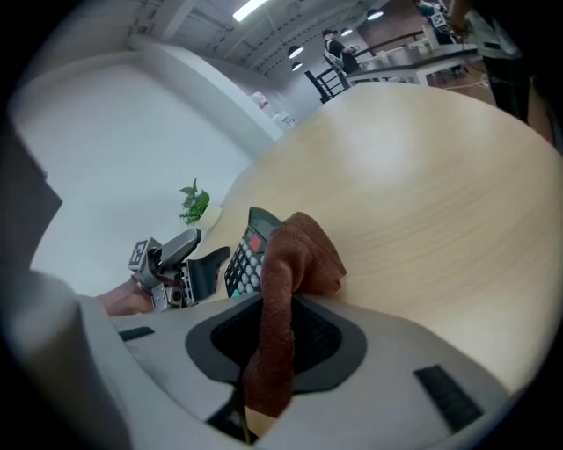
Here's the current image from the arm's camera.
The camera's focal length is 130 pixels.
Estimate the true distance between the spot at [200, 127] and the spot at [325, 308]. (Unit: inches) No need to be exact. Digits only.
54
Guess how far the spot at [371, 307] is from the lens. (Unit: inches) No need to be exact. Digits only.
3
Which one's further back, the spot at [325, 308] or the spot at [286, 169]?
spot at [286, 169]
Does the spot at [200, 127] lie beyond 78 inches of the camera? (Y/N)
N
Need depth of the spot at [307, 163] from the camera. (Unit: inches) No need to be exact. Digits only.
11
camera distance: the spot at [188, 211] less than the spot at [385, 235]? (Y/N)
N
